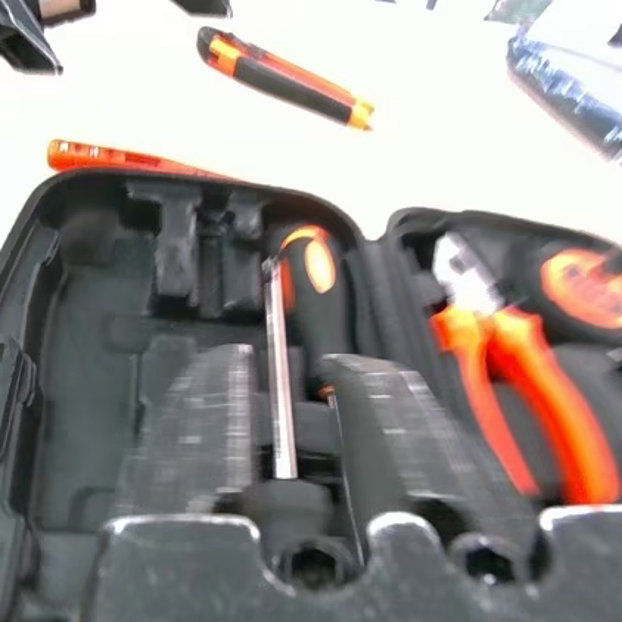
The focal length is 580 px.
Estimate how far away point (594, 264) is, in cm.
27.4
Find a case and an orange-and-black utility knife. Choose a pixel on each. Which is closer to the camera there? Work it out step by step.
Case: pixel (448, 568), depth ~ 5.4 cm
Orange-and-black utility knife: pixel (251, 65), depth ~ 38.8 cm
Depths: 5.4 < 38.8
Closer: case
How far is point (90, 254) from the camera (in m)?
0.241
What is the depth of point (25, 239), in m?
0.217
